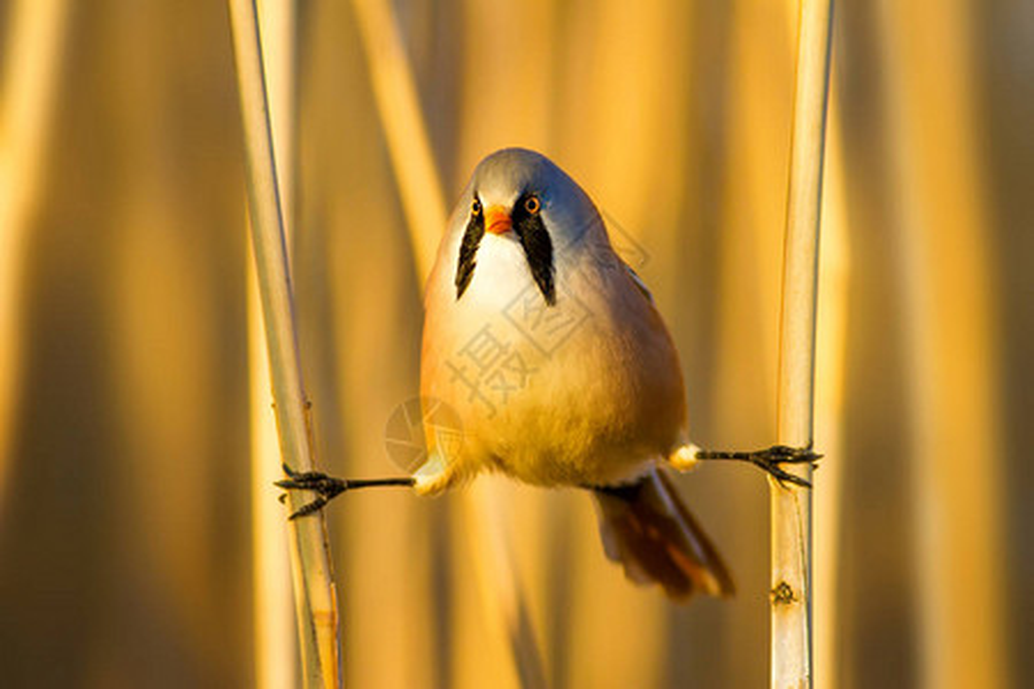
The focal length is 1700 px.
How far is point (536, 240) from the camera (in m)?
0.352
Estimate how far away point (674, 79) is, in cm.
50.1
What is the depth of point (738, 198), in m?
0.531
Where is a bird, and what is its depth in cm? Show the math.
Pixel: (559, 373)
Edge pixels: (463, 194), (688, 598)
Apparent size = sqrt((688 - 463)**2 + (598 - 194)**2) = 462 px
Real size ~ 9.9 cm
Depth = focal length * real size / apparent size = 1700 * 9.9 / 462 = 36.4 cm
